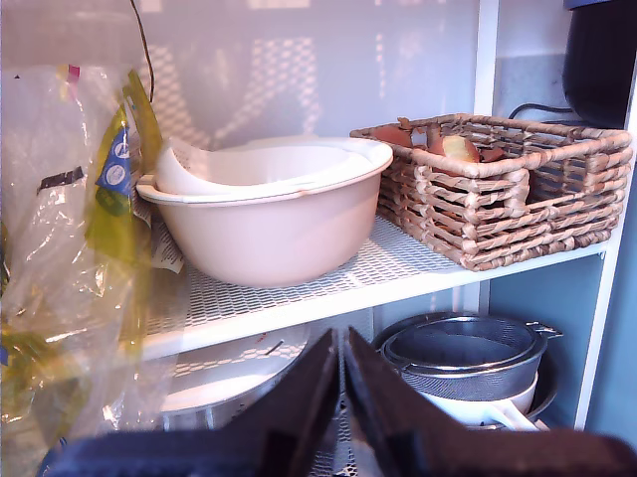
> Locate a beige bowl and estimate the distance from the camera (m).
x=270, y=213, 0.366 m
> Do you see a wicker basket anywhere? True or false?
true
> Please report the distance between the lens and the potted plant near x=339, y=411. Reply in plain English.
The camera can't see the potted plant from here.
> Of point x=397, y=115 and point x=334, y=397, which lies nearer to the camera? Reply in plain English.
The closer one is point x=334, y=397.
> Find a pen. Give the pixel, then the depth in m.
I can't answer that: there isn't a pen in the photo.
